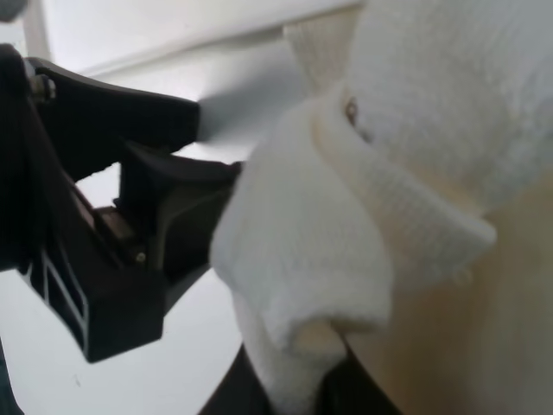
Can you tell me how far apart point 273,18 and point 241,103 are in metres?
0.040

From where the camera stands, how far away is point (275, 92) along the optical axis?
0.210 metres

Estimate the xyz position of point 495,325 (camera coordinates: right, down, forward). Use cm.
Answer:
(6.2, 3.2, 14.8)

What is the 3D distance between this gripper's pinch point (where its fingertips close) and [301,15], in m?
0.126

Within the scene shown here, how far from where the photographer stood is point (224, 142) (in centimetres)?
24.3

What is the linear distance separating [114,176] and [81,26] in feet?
0.329

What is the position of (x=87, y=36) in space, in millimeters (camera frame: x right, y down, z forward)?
(-118, -110, 331)

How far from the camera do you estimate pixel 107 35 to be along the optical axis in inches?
12.31

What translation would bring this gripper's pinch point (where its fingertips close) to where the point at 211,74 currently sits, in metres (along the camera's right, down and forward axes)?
(-0.034, -0.094, 0.123)

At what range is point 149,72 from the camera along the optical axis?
11.15 inches

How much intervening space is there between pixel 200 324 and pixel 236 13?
0.509 feet

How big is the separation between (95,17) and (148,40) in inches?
2.49

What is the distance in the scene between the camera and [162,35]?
0.267 m

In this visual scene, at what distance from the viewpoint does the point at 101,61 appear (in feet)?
1.060

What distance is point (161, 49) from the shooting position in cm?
27.1

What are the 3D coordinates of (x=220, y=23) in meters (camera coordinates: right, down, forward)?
(-0.024, -0.082, 0.229)

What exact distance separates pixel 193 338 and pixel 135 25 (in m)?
0.173

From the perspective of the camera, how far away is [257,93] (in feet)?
0.718

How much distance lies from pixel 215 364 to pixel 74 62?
0.220 metres

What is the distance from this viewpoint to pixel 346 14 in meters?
0.178
